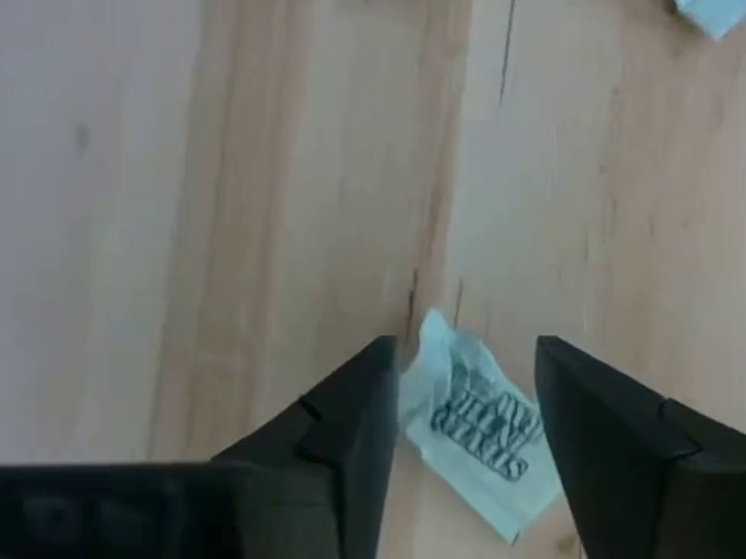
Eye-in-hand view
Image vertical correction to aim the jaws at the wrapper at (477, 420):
down
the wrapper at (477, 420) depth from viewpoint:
4.9 in
